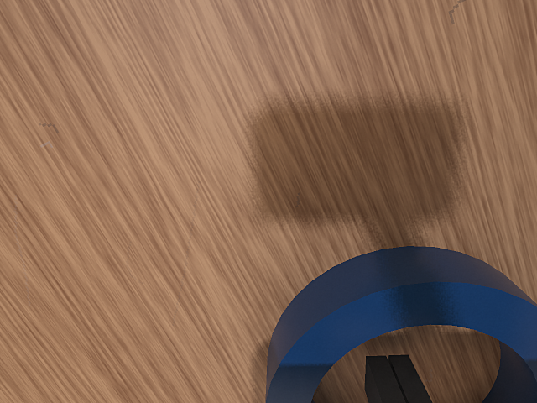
Question: What distance lies between point column 80, row 31 and the tips of the gripper in cm?
Answer: 15.1 centimetres.

Question: Say how far the tool tip is from the roll of tape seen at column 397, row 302. In cm, please.
Answer: 4.1 centimetres.

Question: If the gripper were to line up with point column 95, row 182, would it shift left or right?
Answer: Left.

